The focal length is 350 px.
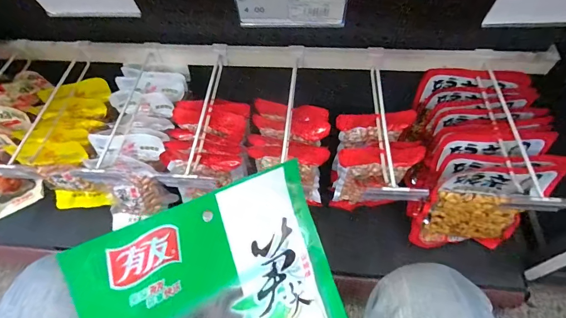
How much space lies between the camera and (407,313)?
350 mm

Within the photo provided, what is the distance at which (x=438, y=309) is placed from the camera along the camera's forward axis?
34.6cm

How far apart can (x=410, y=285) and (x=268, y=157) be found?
297mm

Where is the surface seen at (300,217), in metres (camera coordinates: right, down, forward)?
(0.013, 0.046, 0.281)

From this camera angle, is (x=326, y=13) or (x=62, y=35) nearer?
(x=326, y=13)

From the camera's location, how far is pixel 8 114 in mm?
631

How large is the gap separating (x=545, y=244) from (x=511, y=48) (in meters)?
0.400

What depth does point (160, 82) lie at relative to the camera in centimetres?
64.9

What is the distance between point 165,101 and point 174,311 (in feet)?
1.616

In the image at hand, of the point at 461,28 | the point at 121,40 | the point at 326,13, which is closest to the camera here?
the point at 326,13

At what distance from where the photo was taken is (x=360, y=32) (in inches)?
24.71

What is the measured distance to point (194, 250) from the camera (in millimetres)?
224

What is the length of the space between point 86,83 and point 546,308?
3.394 feet

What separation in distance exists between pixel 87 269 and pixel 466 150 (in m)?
0.573

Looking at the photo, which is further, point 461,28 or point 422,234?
point 422,234

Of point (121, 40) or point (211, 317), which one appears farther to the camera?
point (121, 40)

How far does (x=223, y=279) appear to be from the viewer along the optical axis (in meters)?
0.238

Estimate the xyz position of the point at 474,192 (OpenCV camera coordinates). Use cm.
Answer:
(31.2, 5.4, 59.3)

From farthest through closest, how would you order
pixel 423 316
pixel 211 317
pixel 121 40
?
pixel 121 40 > pixel 423 316 > pixel 211 317

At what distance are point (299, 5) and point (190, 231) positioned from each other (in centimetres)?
17.6

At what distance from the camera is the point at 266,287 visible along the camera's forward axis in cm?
26.0

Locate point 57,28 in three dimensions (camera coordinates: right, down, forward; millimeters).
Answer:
(-443, -256, 650)

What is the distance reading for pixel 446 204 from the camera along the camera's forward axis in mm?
615
